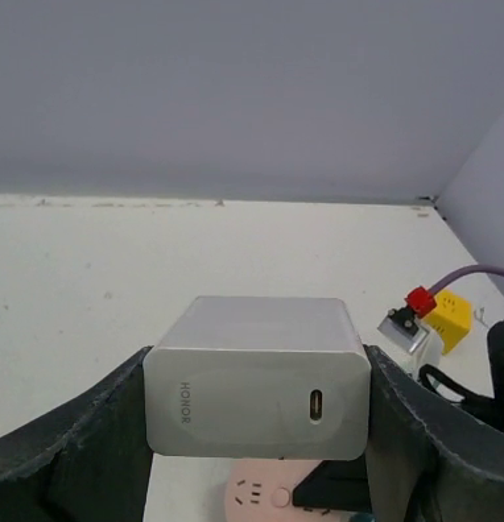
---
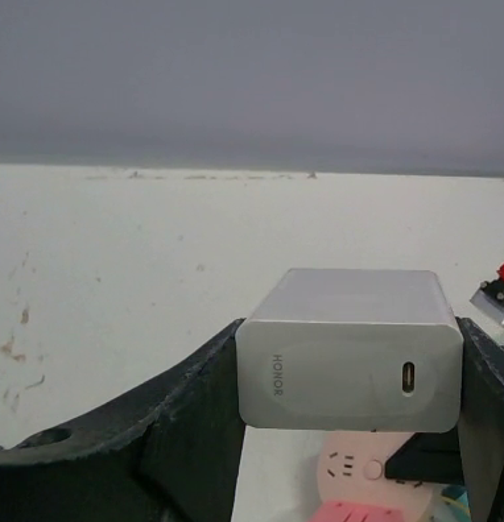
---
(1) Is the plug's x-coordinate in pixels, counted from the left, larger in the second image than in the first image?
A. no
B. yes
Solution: B.
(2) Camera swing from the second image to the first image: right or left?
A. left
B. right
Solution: B.
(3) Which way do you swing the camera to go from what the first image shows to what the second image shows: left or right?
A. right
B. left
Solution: B.
